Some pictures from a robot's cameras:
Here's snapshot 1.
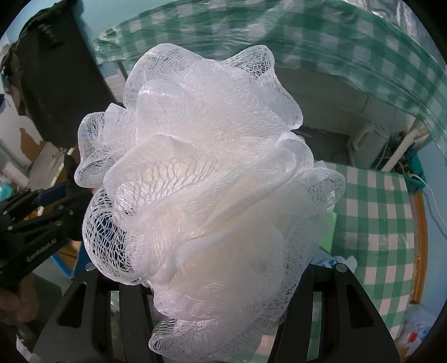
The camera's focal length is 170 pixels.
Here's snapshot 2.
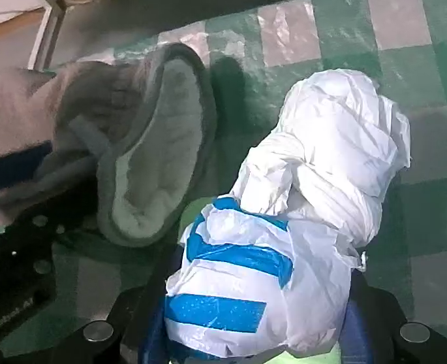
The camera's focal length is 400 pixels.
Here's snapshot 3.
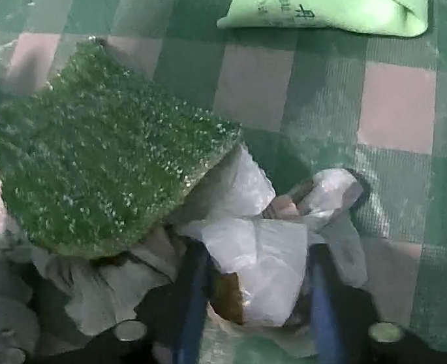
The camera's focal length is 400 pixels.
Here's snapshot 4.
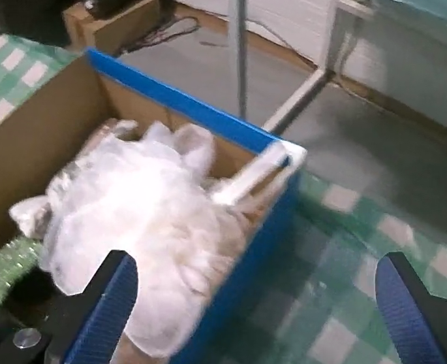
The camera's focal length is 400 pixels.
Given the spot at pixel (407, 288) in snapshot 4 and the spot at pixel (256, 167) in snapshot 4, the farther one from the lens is the spot at pixel (256, 167) in snapshot 4.
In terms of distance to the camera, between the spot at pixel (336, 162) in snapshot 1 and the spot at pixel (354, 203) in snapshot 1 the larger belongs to the spot at pixel (336, 162) in snapshot 1.
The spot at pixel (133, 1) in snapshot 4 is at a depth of 1.016 m.
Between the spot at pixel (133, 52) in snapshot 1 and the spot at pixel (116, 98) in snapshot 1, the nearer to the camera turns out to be the spot at pixel (133, 52) in snapshot 1.
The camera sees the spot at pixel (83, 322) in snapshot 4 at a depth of 0.085 m.
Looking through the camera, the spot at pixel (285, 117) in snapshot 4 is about 0.874 m away.
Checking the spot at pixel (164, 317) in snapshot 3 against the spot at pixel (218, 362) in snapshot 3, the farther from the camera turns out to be the spot at pixel (218, 362) in snapshot 3.
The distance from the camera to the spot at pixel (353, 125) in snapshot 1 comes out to 0.656 m.
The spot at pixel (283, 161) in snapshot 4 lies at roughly 0.268 m from the camera.
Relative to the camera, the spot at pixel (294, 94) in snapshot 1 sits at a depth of 0.682 m.
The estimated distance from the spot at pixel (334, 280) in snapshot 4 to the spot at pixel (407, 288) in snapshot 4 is 0.234 m.
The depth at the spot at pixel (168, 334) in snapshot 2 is 0.089 m.
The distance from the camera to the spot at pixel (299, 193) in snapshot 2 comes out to 0.098 m.
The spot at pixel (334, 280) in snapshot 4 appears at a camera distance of 0.315 m.
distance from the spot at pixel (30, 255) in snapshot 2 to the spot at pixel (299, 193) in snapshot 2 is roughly 0.112 m
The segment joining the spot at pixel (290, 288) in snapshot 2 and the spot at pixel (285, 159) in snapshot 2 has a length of 0.033 m.
